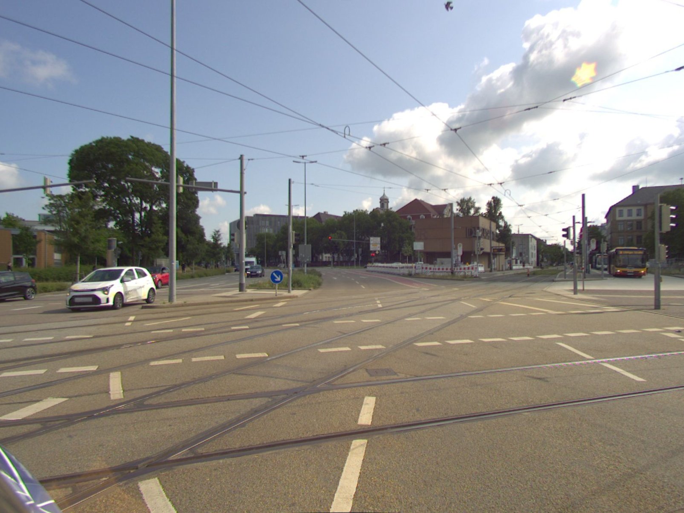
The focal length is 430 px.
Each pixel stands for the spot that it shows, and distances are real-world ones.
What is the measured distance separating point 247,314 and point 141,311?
4.06 metres

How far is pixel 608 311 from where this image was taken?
533 inches

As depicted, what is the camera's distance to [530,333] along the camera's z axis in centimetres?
926

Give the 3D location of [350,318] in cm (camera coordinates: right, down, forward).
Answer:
(24, 167, 1193)

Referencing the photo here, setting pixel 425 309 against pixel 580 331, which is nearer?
pixel 580 331

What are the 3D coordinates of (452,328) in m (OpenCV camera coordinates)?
(2.53, 1.60, 9.71)

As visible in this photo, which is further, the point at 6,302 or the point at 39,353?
the point at 6,302

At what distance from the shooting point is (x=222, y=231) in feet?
212

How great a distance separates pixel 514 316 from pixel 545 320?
1.12m

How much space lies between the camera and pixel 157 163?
62.7 metres

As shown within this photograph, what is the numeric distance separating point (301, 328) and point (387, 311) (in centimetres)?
468

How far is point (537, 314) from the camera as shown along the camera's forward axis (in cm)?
1297

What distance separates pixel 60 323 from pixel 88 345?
4244 mm

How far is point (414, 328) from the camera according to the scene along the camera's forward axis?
9.96 meters

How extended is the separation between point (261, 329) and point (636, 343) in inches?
303

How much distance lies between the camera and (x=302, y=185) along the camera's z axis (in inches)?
1130

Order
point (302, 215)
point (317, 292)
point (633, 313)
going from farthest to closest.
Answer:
point (302, 215), point (317, 292), point (633, 313)

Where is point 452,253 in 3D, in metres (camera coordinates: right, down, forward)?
(15.23, -0.37, 58.45)

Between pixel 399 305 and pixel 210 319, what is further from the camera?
pixel 399 305

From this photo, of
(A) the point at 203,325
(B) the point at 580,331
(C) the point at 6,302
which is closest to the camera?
(B) the point at 580,331

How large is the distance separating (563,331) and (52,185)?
2381 cm

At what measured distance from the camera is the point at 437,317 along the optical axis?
12245 millimetres

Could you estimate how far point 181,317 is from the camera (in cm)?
1206
